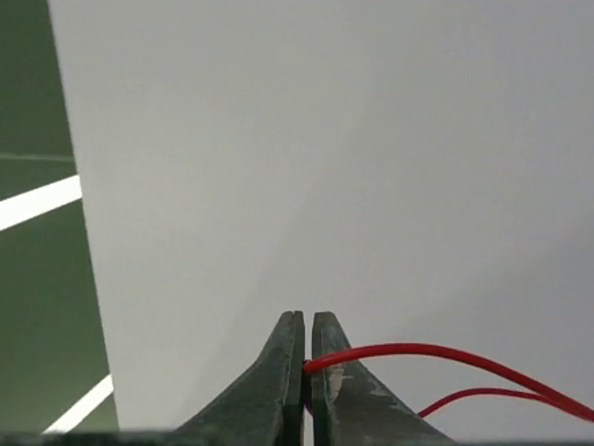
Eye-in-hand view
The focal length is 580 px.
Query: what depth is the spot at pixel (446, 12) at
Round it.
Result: It's roughly 0.47m from the lens.
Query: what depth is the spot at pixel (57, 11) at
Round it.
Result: It's roughly 0.57m from the lens.
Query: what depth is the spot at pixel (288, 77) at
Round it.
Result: It's roughly 0.52m from the lens.
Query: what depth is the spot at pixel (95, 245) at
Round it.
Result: It's roughly 0.65m from the lens.
